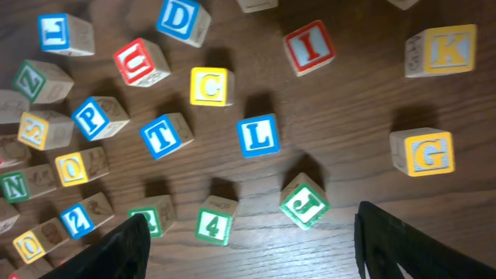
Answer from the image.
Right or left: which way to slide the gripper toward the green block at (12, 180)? left
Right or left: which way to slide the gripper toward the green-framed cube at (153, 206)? left
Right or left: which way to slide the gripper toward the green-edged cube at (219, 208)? left
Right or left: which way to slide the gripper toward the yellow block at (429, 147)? right
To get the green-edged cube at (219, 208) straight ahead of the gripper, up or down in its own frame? down
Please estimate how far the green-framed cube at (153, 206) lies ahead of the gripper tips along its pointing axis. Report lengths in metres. 0.109 m
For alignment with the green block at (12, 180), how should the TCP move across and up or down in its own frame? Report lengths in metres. left 0.235 m, down 0.072 m
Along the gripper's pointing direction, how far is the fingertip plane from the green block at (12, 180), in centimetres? 13.7 cm
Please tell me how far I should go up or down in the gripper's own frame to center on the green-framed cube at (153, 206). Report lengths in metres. down 0.080 m
